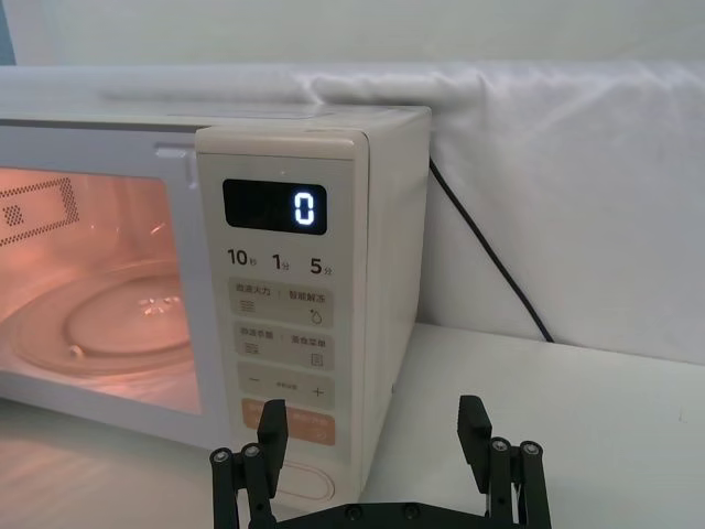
closer to camera (point (570, 390) vs the control panel @ (283, 332)): the control panel @ (283, 332)
point (159, 147) camera range: 8 inches
estimated depth of the cream keys @ (283, 305): 9 inches
point (431, 169) depth from viewpoint: 18 inches
point (336, 193) depth from viewpoint: 8 inches
point (266, 395) depth from viewpoint: 10 inches
